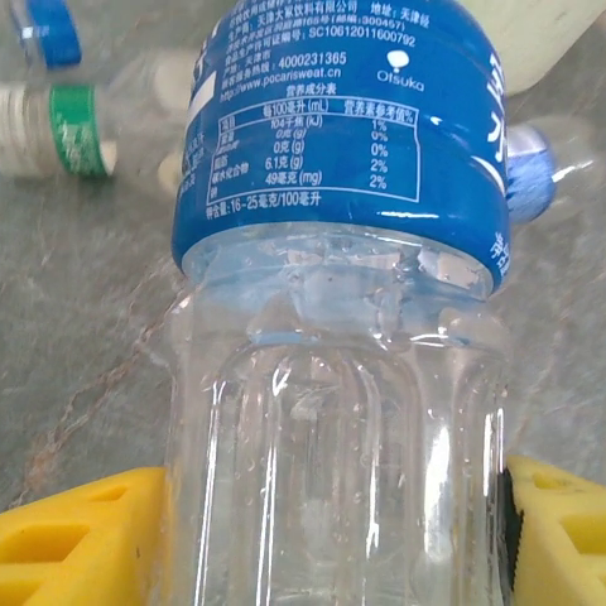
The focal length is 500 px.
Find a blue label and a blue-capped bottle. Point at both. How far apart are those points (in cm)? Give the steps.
Blue label: pixel (338, 110), depth: about 7.8 cm
Blue-capped bottle: pixel (341, 227), depth: about 7.5 cm
Offset in the image plane: about 1.9 cm
Depth offset = 7.8 - 7.5 = 0.3 cm
Straight-line distance = sqrt(offset in the image plane^2 + depth offset^2) = sqrt(1.9^2 + 0.3^2) = 1.9 cm
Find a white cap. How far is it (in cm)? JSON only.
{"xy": [13, 154], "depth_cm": 22.1}
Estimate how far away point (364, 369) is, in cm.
7.4
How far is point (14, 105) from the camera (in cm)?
21.6
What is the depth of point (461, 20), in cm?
8.8
